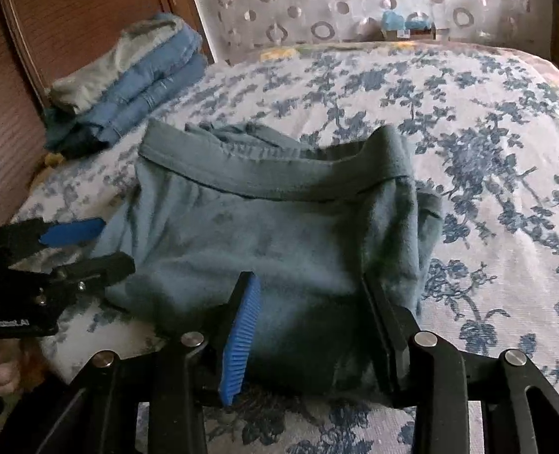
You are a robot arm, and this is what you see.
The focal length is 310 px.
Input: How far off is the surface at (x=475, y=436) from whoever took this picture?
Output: Around 3.7 inches.
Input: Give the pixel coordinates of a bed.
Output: (x=535, y=214)
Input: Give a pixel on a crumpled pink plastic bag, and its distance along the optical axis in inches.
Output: I can't tell, because I don't see any crumpled pink plastic bag.
